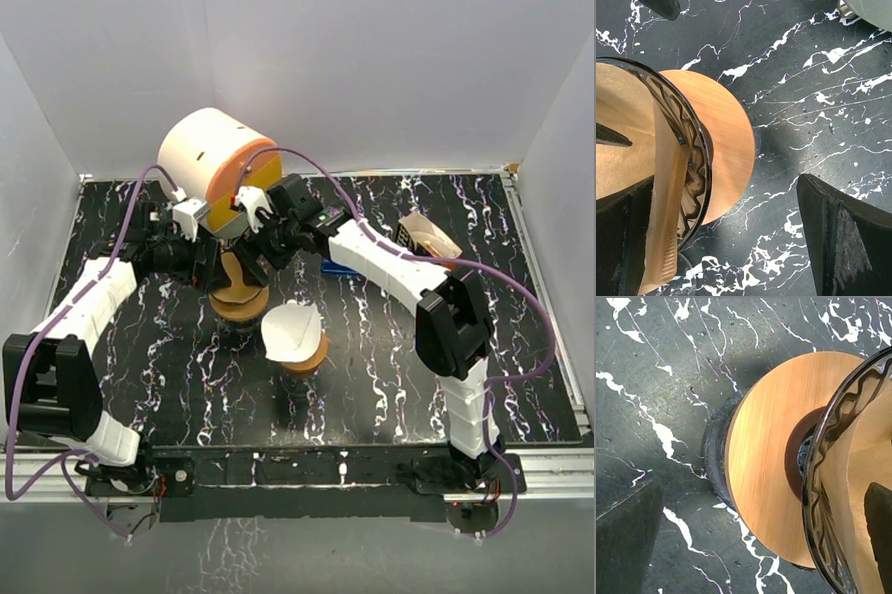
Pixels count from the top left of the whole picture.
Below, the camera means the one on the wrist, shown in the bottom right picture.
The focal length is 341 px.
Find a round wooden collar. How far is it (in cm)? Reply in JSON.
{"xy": [765, 454], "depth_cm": 17.5}
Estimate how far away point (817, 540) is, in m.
0.115
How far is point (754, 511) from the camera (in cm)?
17.5
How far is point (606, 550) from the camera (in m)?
0.098
